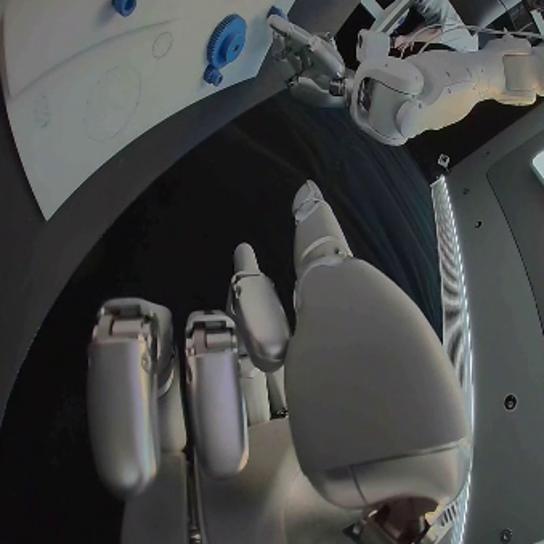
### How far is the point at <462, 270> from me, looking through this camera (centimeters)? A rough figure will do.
143 cm

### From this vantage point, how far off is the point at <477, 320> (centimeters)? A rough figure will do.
112 cm

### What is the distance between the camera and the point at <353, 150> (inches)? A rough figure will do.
53 in

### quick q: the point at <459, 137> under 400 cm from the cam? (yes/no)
yes

